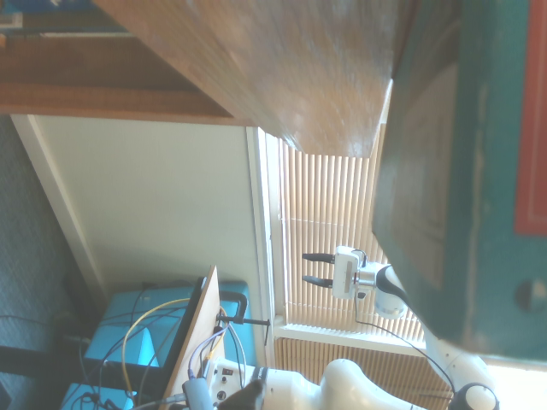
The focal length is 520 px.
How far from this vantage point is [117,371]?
162.1 cm

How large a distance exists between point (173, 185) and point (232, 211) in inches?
10.00

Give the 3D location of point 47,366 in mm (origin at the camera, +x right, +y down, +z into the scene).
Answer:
(-751, 552, 1730)

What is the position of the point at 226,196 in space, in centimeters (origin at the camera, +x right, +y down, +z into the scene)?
(-19.2, -1.3, 203.7)

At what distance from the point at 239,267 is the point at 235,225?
0.268 meters

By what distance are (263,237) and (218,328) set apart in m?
0.697

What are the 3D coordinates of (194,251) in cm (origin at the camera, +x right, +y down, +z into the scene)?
(-35.3, 22.7, 228.0)

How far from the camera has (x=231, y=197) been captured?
203.7 centimetres

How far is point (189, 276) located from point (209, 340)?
41.60 inches

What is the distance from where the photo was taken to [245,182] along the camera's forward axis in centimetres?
197.5

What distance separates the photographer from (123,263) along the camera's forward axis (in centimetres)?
238.7

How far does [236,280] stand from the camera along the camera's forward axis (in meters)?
2.381

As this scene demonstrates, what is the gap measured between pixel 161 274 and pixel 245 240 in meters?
0.488

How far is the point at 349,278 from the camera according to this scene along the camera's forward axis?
1737mm

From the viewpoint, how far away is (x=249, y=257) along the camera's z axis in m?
2.265

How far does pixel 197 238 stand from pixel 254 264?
279 mm

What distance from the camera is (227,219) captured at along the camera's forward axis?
2119 mm

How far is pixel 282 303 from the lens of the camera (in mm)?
2519
